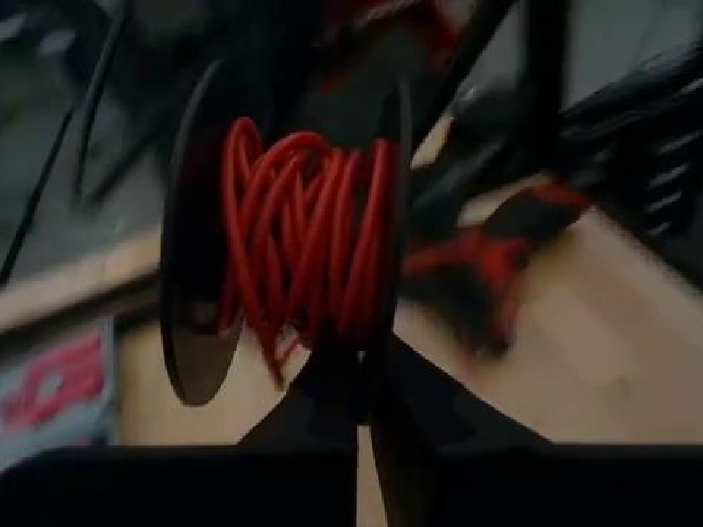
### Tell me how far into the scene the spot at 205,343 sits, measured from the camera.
around 10.2 centimetres

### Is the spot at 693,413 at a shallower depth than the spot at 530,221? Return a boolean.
true

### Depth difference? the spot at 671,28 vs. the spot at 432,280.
around 200.6 centimetres

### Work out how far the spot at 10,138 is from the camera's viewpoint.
around 354.5 centimetres

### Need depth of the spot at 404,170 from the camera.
around 9.3 centimetres

